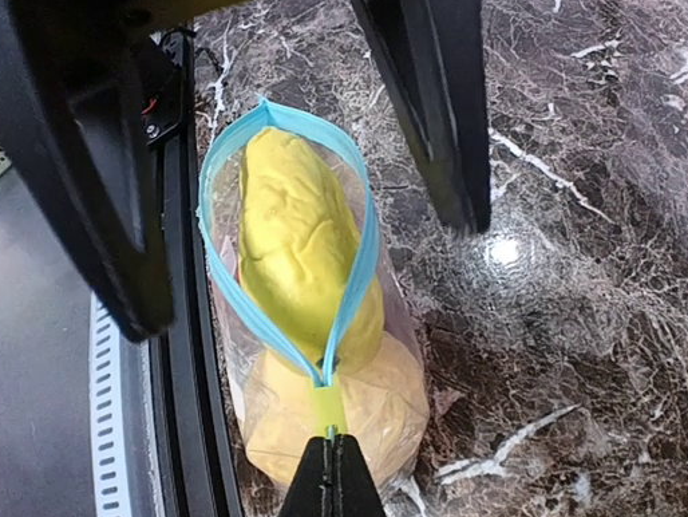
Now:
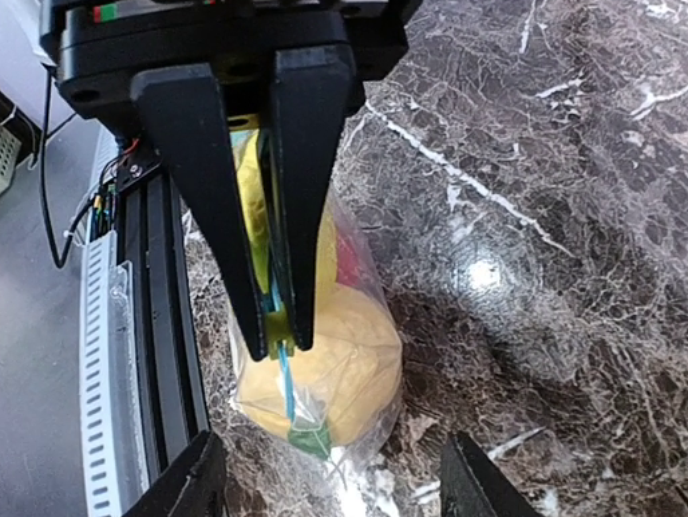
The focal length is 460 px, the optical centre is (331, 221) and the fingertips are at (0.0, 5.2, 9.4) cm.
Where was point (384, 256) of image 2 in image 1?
[411, 217]
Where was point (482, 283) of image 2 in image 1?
[515, 247]
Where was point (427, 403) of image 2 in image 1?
[454, 375]
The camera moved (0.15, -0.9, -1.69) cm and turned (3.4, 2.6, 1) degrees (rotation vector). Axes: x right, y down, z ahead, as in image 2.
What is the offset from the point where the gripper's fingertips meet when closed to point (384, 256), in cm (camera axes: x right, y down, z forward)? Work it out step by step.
Same point in image 1: (411, 217)
Lens distortion: small
Without the rotation = (411, 217) rotated by (-3.4, -2.6, -1) degrees = (390, 243)
Disparity in y = 243 - 256 = -13 px
Pixels from centre = 243 - 221 = 22 px
Depth = (focal length × move down - pixels from centre × move ahead) / disparity = (460 × (-0.9) - 22 × (-1.69)) / (-13) = (-414 - (-37.18)) / (-13) = -376.82 / (-13) = 29.0 cm
Right of the camera = (x - centre x) × depth / focal length = (384 - 331) × 29.0 / 460 = 3.3 cm
Down from the camera = (y - centre y) × depth / focal length = (256 - 221) × 29.0 / 460 = 2.2 cm
Offset = (right, down, depth) - fingertips = (3.3, 2.2, 29.0) - (0.0, 5.2, 9.4) = (3.3, -3.0, 19.6) cm
Between the fingers? no
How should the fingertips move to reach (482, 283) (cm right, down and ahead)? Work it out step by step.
Same point in image 1: (515, 247)
Lens distortion: too large to triangulate
Estimated depth ≈ 24.9 cm
Right of the camera ≈ 8.6 cm
Down from the camera ≈ 3.5 cm
Offset = (right, down, depth) - fingertips = (8.6, 3.5, 24.9) - (0.0, 5.2, 9.4) = (8.6, -1.7, 15.5) cm
Between the fingers? no
